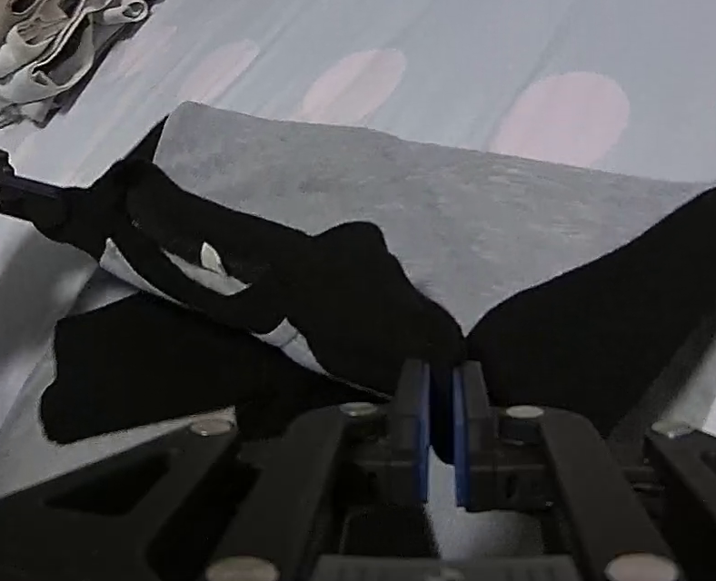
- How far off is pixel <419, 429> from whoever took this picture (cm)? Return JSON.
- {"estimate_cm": 10.5}
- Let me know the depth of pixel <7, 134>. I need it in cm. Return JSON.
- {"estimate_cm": 69.9}
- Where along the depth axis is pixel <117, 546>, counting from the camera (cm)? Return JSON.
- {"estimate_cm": 6.5}
